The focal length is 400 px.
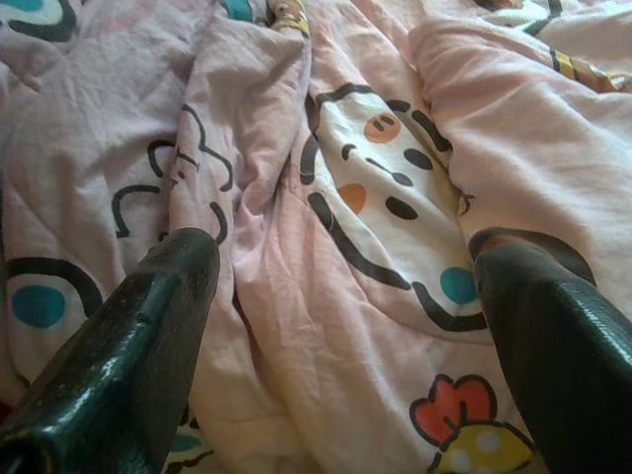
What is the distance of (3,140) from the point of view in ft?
0.695

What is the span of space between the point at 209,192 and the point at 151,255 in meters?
0.164

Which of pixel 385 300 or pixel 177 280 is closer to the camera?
pixel 177 280

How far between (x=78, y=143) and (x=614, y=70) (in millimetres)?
383

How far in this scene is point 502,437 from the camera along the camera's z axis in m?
0.237

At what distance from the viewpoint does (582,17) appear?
0.339 meters

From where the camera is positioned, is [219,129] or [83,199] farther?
[219,129]

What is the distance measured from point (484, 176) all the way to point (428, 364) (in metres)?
0.120

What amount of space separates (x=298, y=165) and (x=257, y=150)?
0.099ft

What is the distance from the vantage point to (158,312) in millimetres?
66

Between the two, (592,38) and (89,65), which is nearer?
(89,65)

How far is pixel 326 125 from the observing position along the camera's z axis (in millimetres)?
304

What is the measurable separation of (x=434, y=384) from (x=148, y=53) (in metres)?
0.273

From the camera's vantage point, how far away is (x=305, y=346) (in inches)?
8.95

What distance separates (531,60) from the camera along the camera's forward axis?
281 mm

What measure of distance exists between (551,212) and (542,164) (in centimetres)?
3.6

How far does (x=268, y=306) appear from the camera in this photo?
233 mm

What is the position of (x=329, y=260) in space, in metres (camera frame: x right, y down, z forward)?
(0.008, 0.015, 0.245)

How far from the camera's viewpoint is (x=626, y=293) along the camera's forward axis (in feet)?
0.612

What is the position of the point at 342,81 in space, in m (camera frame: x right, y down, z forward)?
(0.021, -0.127, 0.327)

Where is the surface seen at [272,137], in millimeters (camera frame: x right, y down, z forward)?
(-31, -69, 279)

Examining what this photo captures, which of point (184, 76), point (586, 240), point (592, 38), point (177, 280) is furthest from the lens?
point (592, 38)

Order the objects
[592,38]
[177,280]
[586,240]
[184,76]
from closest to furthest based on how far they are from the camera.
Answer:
[177,280], [586,240], [184,76], [592,38]
